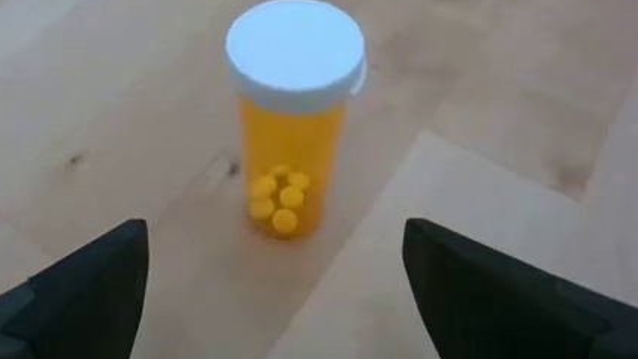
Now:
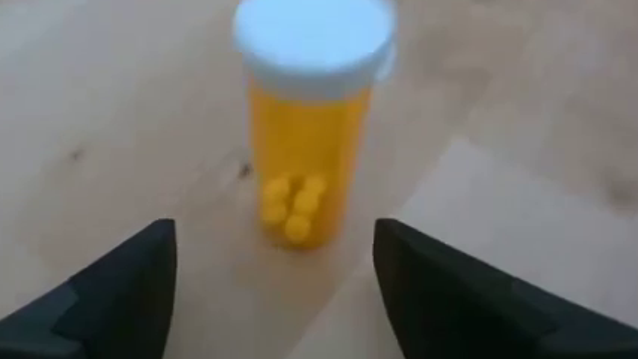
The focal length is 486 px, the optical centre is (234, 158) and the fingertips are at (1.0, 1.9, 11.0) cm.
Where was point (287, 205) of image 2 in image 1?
[274, 200]
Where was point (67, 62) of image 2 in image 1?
[62, 67]
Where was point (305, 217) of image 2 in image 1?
[291, 211]
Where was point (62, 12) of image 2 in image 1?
[54, 17]
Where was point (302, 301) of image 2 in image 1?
[290, 287]
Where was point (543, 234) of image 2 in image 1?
[504, 216]
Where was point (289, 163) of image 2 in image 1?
[275, 165]
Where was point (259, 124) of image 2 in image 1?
[249, 134]
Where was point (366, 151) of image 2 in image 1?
[344, 145]
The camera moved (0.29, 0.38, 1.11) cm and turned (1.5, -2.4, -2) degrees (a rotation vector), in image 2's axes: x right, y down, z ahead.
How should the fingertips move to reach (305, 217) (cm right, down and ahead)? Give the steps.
In image 1: (291, 211)
Lens distortion: small, but there's too little parallax to triangulate reliably
Depth ≈ 11.1 cm
Right of the camera = (x − centre x) × depth ÷ focal length = (305 − 234) × 11.1 ÷ 486 = 1.6 cm
Down from the camera = (y − centre y) × depth ÷ focal length = (217 − 158) × 11.1 ÷ 486 = 1.3 cm
From the fingertips = (right, down, depth) − fingertips = (1.6, 1.3, 11.1) − (1.0, 1.9, 11.0) = (0.6, -0.6, 0.1) cm
Between the fingers? yes
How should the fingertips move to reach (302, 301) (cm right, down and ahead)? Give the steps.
In image 1: (290, 287)
Lens distortion: small
Without the rotation = (290, 287) rotated by (-1.5, 2.4, 2) degrees = (306, 304)
Disparity in x = 306 − 302 = 4 px, too small to triangulate
Depth ≈ 11.4 cm
Right of the camera = (x − centre x) × depth ÷ focal length = (302 − 234) × 11.4 ÷ 486 = 1.6 cm
Down from the camera = (y − centre y) × depth ÷ focal length = (301 − 158) × 11.4 ÷ 486 = 3.4 cm
From the fingertips = (right, down, depth) − fingertips = (1.6, 3.4, 11.4) − (1.0, 1.9, 11.0) = (0.6, 1.5, 0.4) cm
Between the fingers? maybe
